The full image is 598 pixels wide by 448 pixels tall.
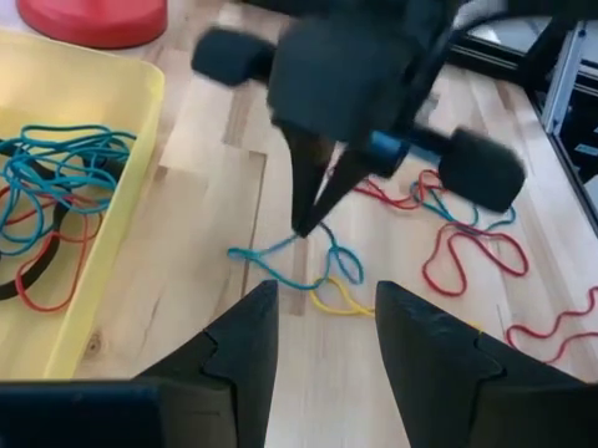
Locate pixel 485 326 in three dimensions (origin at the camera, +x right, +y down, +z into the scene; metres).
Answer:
(0.148, 0.082, 0.322)

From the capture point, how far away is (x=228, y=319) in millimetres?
80

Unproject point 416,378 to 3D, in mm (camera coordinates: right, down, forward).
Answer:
(23, 31, 80)

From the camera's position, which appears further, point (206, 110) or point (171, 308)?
point (206, 110)

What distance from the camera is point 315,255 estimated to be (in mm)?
319

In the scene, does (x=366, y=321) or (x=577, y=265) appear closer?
(x=366, y=321)

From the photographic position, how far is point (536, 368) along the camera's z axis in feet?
0.202

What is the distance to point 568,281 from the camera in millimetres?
379

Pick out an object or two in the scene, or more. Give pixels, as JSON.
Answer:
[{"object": "blue rubber band", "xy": [288, 259]}]

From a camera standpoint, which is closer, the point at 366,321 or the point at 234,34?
the point at 234,34

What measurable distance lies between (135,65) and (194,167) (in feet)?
0.291

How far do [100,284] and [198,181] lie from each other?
4.89 inches

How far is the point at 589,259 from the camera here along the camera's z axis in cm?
40.8

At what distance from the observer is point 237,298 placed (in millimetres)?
279

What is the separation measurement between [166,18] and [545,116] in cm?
50.2

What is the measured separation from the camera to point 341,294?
30.5 centimetres

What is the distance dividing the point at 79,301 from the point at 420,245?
0.269 m

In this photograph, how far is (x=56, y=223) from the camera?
265mm
